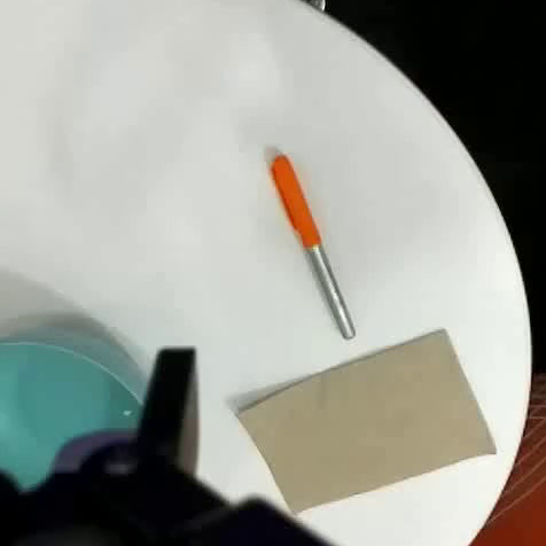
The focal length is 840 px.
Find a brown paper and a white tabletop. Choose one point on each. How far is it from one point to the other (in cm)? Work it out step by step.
Brown paper: pixel (371, 426), depth ≈ 63.6 cm
White tabletop: pixel (130, 85), depth ≈ 54.1 cm
Gap in the image plane ≈ 28.8 cm
Depth gap = 63.6 − 54.1 = 9.5 cm
Straight-line distance = √(gap in the image plane² + depth gap²) = √(28.8² + 9.5²) = 30.3 cm
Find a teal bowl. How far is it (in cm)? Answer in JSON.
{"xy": [10, 404], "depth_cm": 64.1}
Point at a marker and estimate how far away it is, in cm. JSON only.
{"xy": [311, 241], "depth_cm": 57.1}
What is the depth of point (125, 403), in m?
0.636
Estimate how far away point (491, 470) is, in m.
0.645
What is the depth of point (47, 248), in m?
0.593
